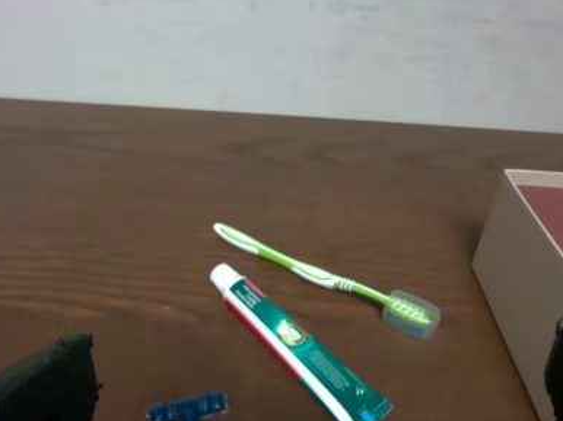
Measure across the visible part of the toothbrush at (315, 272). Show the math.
Real size ~ 18.4 cm
Opposite edges: (215, 230), (432, 322)
Size in the image = sqrt((432 - 215)**2 + (322 - 230)**2) = 236 px
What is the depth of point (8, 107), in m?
0.56
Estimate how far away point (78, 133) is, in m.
0.52
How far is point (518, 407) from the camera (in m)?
0.28
